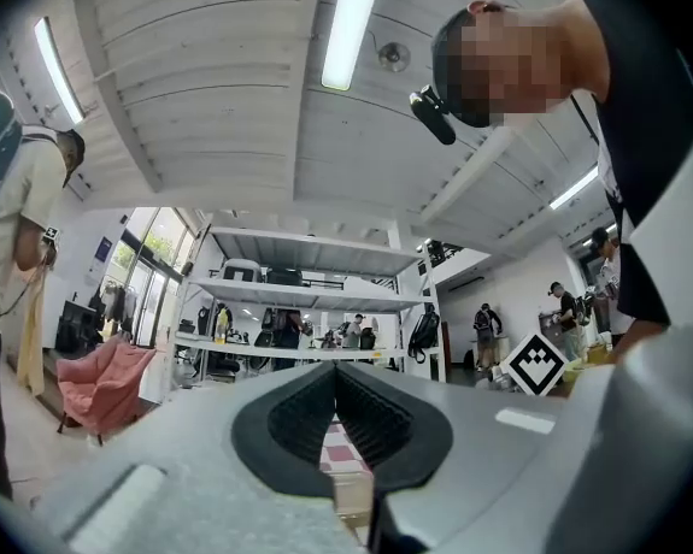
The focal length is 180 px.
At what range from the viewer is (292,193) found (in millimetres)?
2070

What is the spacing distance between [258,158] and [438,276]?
5438 mm

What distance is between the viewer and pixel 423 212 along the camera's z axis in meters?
2.71

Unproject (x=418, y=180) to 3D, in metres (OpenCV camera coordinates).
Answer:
(0.972, -1.282, 2.171)

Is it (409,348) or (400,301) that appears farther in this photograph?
(400,301)

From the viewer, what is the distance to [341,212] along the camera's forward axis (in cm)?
240.3

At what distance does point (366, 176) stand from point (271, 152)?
1.19 metres

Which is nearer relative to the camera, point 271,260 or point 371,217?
point 271,260

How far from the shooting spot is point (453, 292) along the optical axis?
5.84m

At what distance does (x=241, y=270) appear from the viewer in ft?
4.48

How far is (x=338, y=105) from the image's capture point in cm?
130.9

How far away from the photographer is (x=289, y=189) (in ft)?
6.64

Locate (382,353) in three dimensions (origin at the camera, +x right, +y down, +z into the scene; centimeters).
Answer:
(27.1, 56.6, 128.2)

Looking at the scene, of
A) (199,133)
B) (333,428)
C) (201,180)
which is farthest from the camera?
(201,180)

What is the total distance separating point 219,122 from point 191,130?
0.39 metres

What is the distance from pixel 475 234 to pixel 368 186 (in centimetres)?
251.5

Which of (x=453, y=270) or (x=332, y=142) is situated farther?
(x=453, y=270)

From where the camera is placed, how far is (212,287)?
46.70 inches

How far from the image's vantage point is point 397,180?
7.193 ft

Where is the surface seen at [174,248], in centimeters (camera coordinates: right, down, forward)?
(-628.3, -102.9, 501.0)

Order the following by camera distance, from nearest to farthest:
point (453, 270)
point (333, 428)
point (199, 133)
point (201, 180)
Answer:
point (333, 428) → point (199, 133) → point (201, 180) → point (453, 270)

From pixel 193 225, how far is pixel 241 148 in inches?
259.09

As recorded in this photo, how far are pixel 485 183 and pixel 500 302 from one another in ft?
12.70
